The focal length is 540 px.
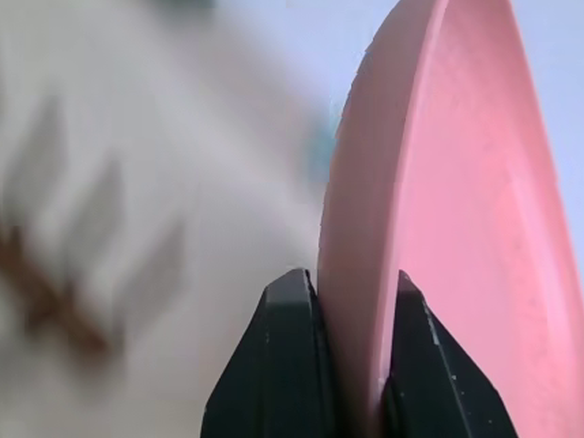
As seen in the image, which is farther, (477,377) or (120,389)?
(120,389)

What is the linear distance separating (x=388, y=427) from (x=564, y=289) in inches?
8.22

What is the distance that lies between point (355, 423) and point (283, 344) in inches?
0.52

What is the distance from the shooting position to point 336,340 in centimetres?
7.2

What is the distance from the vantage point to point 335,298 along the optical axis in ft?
0.242

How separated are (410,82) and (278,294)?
0.116 feet

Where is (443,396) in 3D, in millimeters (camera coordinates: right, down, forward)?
(18, 21, 63)

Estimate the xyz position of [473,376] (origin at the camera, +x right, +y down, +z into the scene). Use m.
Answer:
(0.022, 0.019, 0.066)

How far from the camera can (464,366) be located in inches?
2.63

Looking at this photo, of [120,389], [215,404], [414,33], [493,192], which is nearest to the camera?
[215,404]

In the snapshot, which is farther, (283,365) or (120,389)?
(120,389)

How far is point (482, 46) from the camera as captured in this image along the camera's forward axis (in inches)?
6.77

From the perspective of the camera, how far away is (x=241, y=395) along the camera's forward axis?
0.064 metres

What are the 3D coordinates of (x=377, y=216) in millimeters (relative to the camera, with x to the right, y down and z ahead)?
(11, 0, 71)

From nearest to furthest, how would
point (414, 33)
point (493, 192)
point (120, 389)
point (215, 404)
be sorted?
1. point (215, 404)
2. point (414, 33)
3. point (493, 192)
4. point (120, 389)

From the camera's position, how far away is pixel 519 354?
20.9cm

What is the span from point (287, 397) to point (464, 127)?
139mm

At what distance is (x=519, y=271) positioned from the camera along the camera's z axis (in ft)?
0.720

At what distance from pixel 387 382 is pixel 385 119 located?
0.036 m

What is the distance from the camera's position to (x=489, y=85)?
18.6cm

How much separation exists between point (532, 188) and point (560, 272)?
0.043 m

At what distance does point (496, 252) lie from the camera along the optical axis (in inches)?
8.05
